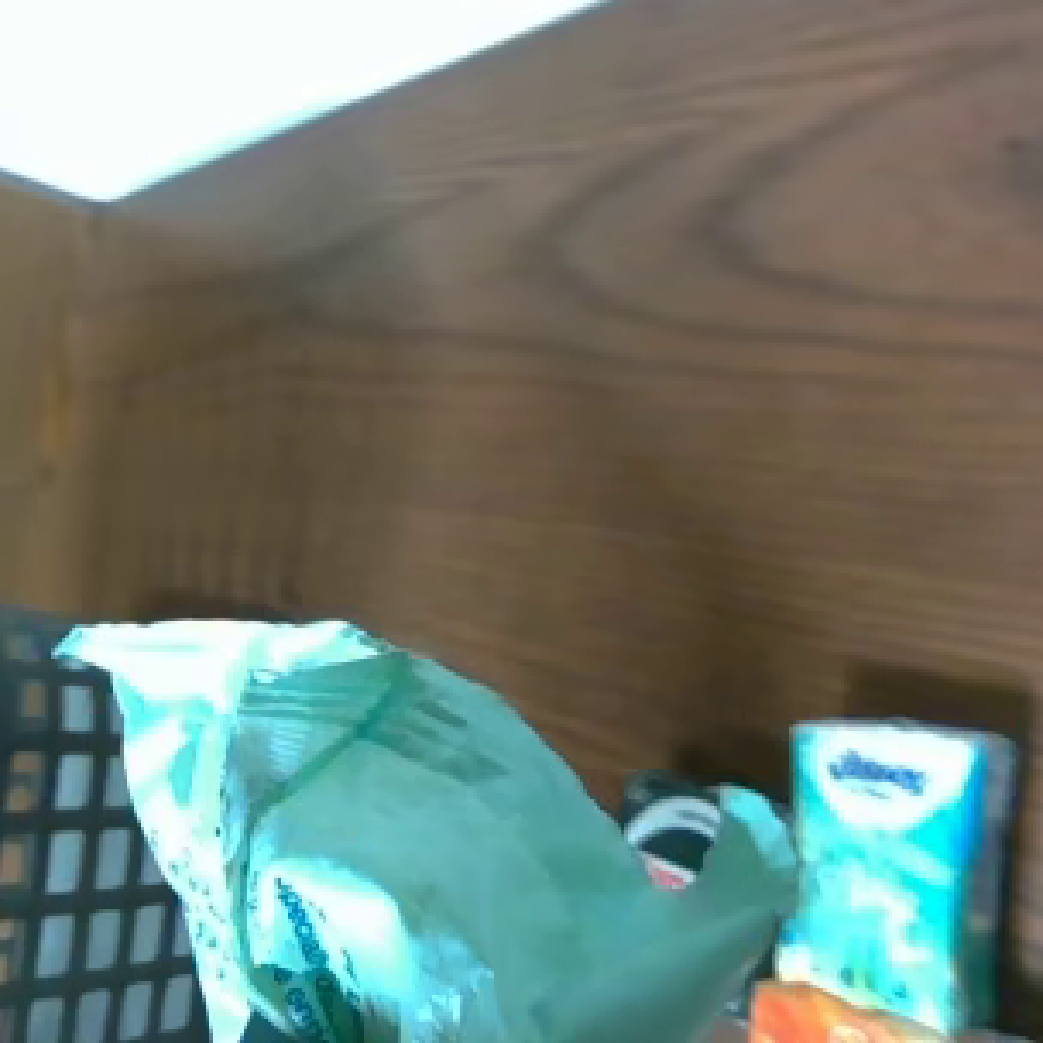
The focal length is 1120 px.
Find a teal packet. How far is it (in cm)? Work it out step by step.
Position in the image: (904, 787)
Endpoints: (883, 1009), (905, 725)
Apparent size = sqrt((905 - 883)^2 + (1009 - 725)^2) = 285 px
Actual size: about 7.3 cm
Distance from the camera = focal length * actual size / apparent size = 1120 * 7.3 / 285 = 28.7 cm
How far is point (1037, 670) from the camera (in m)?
0.29
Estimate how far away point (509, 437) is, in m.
0.46
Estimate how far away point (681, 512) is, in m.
0.39
